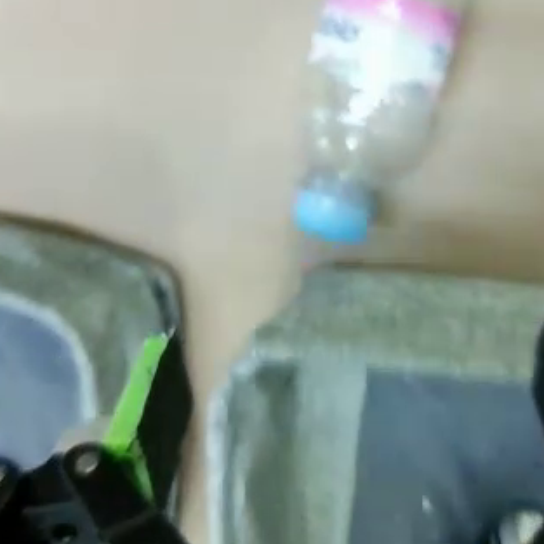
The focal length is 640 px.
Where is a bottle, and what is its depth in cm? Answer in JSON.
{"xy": [386, 40], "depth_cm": 22.5}
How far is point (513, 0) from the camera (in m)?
0.26
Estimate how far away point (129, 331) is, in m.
0.28
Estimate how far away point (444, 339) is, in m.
0.21
